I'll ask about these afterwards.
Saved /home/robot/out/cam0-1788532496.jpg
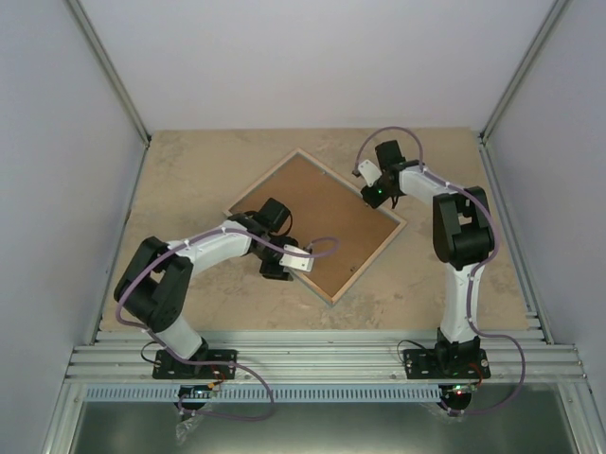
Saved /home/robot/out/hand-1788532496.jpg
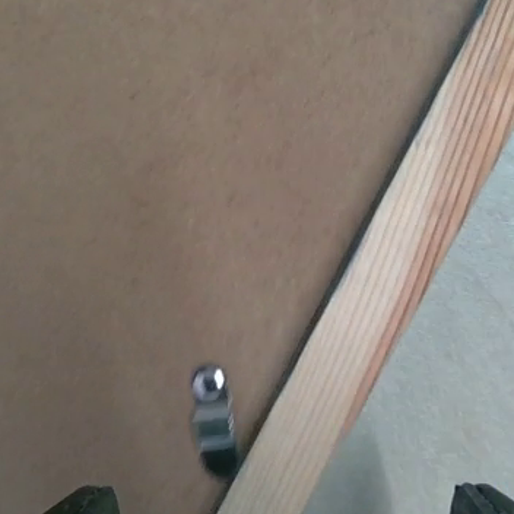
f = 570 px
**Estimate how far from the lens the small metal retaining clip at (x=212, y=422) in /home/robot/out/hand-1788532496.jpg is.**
Around 0.127 metres.

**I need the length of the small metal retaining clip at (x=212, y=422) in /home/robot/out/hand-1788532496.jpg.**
Approximately 0.025 metres.

